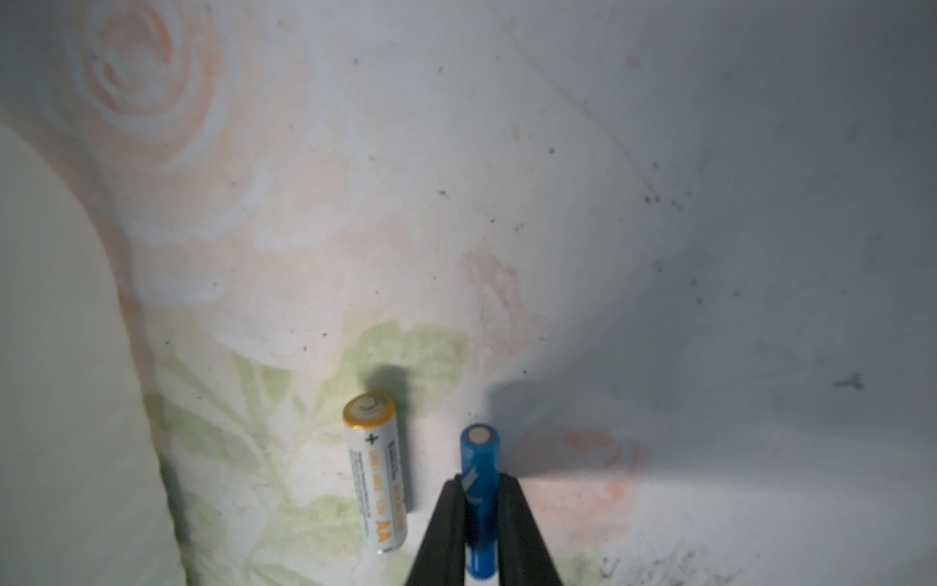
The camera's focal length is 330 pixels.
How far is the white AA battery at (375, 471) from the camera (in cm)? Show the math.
Real size ≈ 1.4 cm
Endpoints: (352, 474), (402, 469)
Size in pixels = √((402 − 352)² + (474 − 469)²) = 50 px
Distance = focal length × real size ÷ size in pixels = 330 × 1.4 ÷ 50 = 9.2 cm
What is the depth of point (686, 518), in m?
0.098
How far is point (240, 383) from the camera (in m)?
0.106
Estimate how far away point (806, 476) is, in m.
0.088
